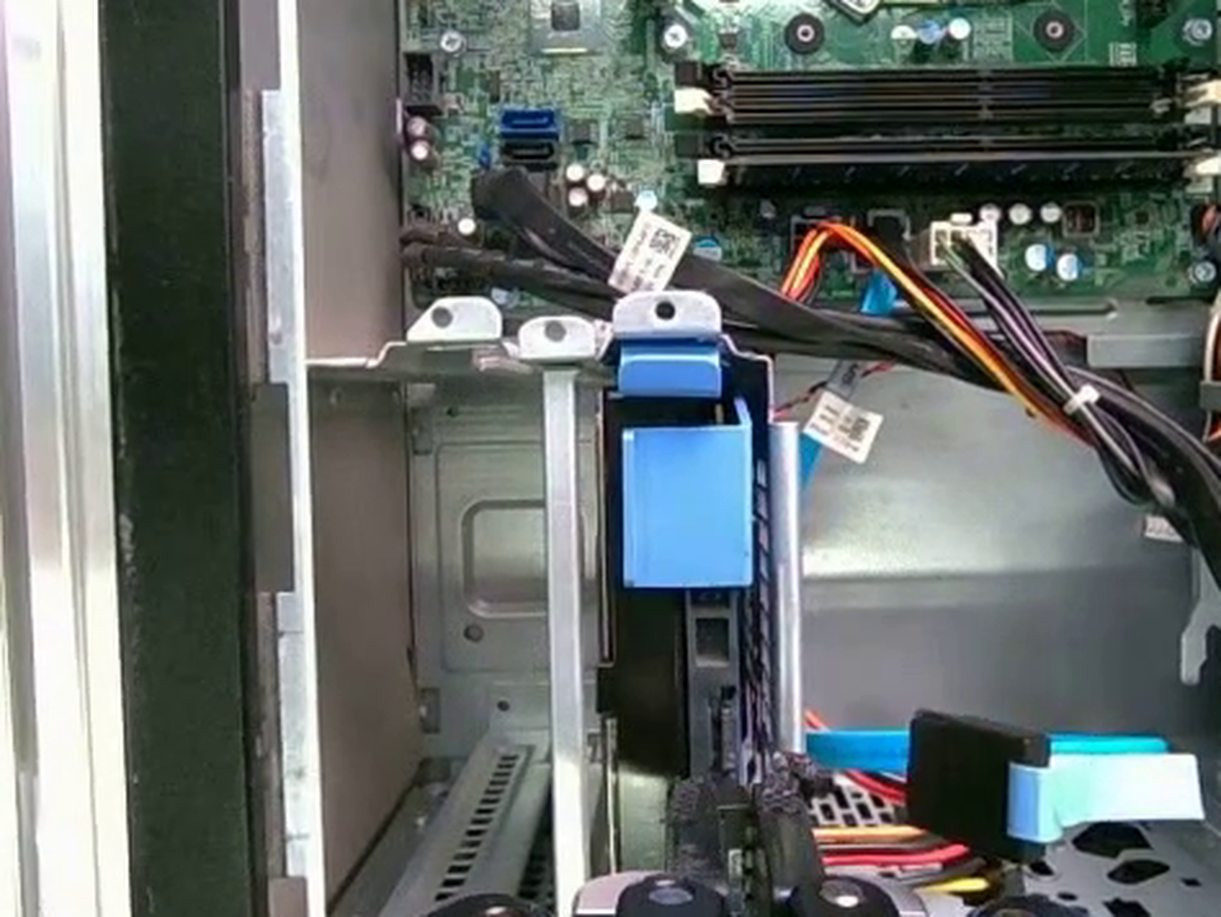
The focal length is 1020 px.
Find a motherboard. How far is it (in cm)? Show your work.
Pixel: (740, 14)
Edge pixels: (405, 46), (1217, 46)
Span in pixels = 1217 - 405 = 812 px
Physical span ~ 24.2 cm
Depth = focal length * physical span / span in pixels = 1020 * 24.2 / 812 = 30.4 cm
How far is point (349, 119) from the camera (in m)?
0.249
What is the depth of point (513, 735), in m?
0.316
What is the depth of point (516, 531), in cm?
31.9
